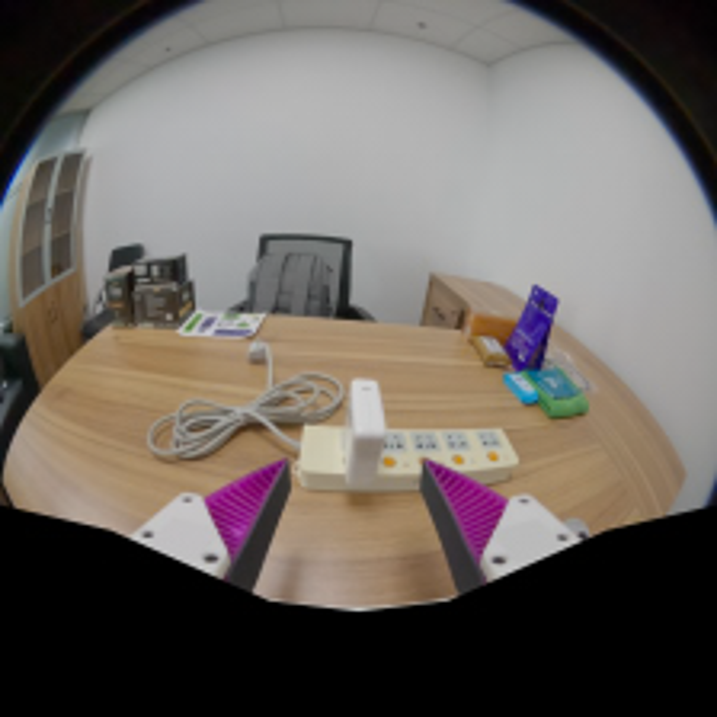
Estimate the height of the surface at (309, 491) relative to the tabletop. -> It's 0 mm up.
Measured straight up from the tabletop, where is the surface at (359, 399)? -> It's 113 mm up.
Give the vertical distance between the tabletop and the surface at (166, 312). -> Its height is 45 mm.
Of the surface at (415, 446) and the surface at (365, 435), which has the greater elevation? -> The surface at (365, 435) is higher.
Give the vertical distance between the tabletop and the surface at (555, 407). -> Its height is 21 mm.
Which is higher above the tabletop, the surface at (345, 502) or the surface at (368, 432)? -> The surface at (368, 432) is higher.
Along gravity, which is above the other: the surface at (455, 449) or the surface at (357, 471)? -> The surface at (357, 471) is higher.
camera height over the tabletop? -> The camera is at 267 mm.
